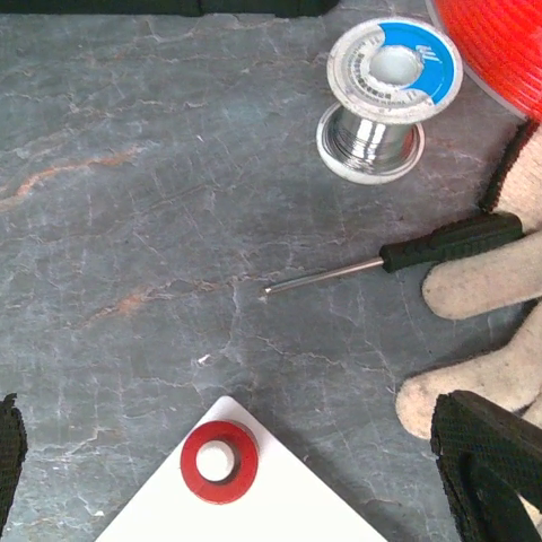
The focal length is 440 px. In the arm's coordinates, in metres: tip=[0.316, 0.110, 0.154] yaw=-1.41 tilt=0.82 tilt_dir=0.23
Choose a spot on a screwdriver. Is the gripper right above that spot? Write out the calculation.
Screwdriver: pixel (466, 237)
Spot straight below the gripper: (234, 423)
Error right in the picture: about 0.122 m
Error up in the picture: about 0.092 m
Picture right, in the arm's axes = (cos(yaw), sin(yaw)) = (cos(-1.41), sin(-1.41)) = (0.160, -0.987)
Picture up, in the arm's axes = (-sin(yaw), cos(yaw)) = (0.987, 0.160)
Move = error right * picture right + error up * picture up = 0.122 * (0.160, -0.987) + 0.092 * (0.987, 0.160) = (0.110, -0.106) m
Goal = tip + move = (0.316, 0.110) + (0.110, -0.106) = (0.426, 0.004) m
Distance to move = sqrt(0.110^2 + (-0.106)^2) = 0.153 m
Lined up (within 0.02 m)? 0.153 >= 0.02, so no
